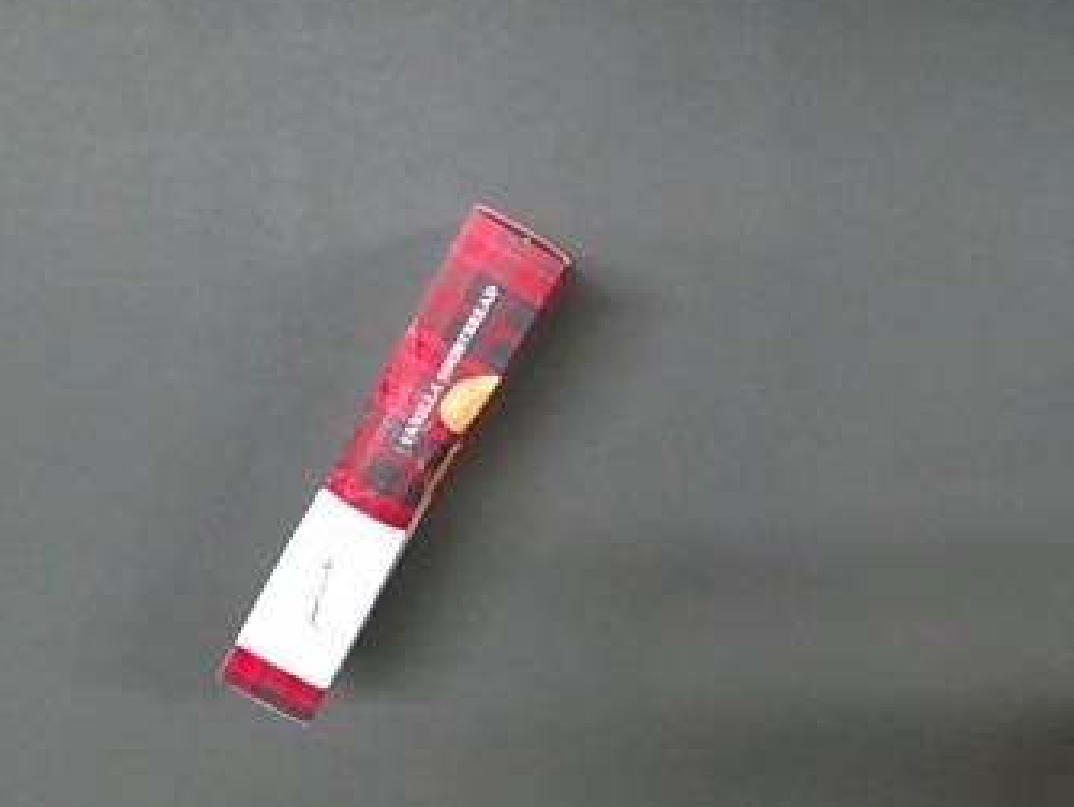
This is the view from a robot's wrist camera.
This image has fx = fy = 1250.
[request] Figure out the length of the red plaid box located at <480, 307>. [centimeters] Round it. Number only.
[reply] 21
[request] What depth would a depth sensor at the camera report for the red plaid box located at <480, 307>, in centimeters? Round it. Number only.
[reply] 46
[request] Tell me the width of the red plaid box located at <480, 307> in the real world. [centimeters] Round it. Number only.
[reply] 4
